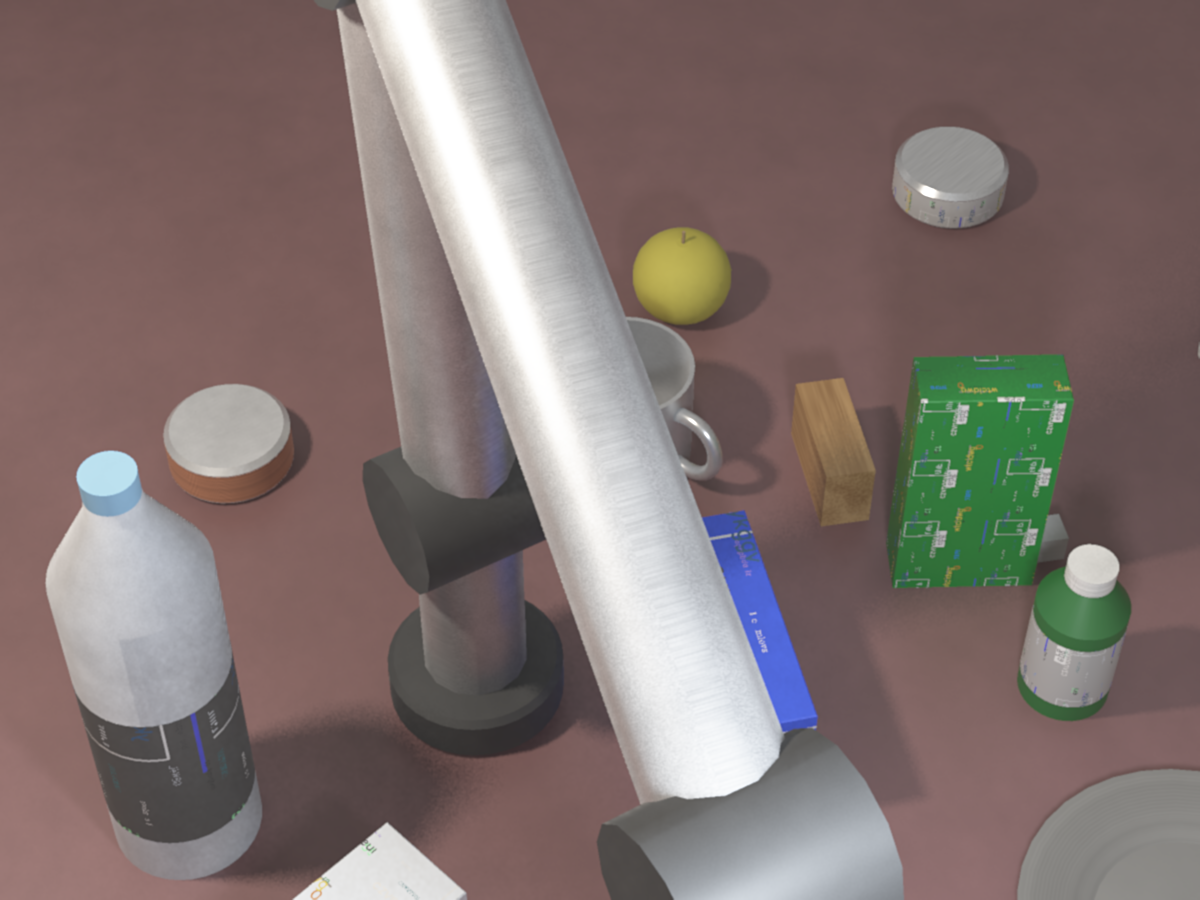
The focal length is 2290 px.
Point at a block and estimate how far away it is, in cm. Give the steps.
Pixel: (832, 452)
Endpoints: (810, 382), (855, 521)
Size in the image = √((855 - 810)² + (521 - 382)²) = 146 px
True size ≈ 9.9 cm
Depth = focal length × true size / size in the image = 2290 × 9.9 / 146 = 155.3 cm
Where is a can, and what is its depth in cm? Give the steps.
Pixel: (950, 177)
Endpoints: (894, 169), (1005, 185)
Size in the image = √((1005 - 894)² + (185 - 169)²) = 112 px
True size ≈ 8.3 cm
Depth = focal length × true size / size in the image = 2290 × 8.3 / 112 = 169.7 cm
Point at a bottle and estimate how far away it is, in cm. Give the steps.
Pixel: (154, 676)
Endpoints: (72, 680), (231, 648)
Size in the image = √((231 - 72)² + (680 - 648)²) = 162 px
True size ≈ 8.5 cm
Depth = focal length × true size / size in the image = 2290 × 8.5 / 162 = 120.2 cm
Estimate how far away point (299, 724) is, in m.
1.418
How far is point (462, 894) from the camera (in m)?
1.249
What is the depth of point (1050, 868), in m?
1.335
